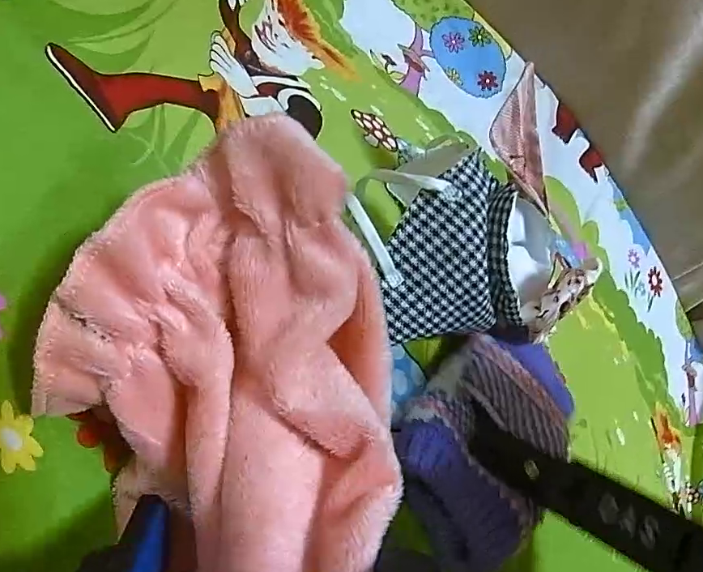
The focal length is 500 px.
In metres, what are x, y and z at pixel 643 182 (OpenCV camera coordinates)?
(0.377, -0.146, 0.555)

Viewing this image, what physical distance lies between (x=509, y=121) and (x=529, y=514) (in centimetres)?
17.9

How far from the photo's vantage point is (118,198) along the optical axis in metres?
0.15

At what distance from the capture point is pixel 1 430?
0.290 ft

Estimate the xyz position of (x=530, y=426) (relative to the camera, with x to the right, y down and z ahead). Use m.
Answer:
(0.077, 0.055, 0.197)

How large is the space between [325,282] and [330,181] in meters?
0.02

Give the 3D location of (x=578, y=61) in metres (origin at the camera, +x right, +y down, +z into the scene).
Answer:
(0.260, -0.256, 0.478)

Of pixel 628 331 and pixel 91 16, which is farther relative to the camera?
pixel 628 331

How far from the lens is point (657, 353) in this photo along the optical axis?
590mm

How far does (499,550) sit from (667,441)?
0.48m

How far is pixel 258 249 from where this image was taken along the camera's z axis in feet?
0.35

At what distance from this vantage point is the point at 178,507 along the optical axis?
0.10 m

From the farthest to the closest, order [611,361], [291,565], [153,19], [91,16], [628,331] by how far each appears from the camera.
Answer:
1. [628,331]
2. [611,361]
3. [153,19]
4. [91,16]
5. [291,565]

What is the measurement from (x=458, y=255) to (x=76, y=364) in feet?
0.45

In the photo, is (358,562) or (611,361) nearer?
(358,562)

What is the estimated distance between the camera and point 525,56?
0.51 meters

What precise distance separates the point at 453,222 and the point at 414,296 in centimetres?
3.2

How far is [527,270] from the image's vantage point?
0.23m

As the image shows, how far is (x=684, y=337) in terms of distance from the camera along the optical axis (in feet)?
2.14

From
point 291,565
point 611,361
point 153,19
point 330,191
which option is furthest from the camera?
point 611,361

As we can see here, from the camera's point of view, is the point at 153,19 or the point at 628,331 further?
the point at 628,331

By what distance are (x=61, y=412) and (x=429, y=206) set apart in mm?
139

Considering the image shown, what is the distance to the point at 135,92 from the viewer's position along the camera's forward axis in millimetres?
169
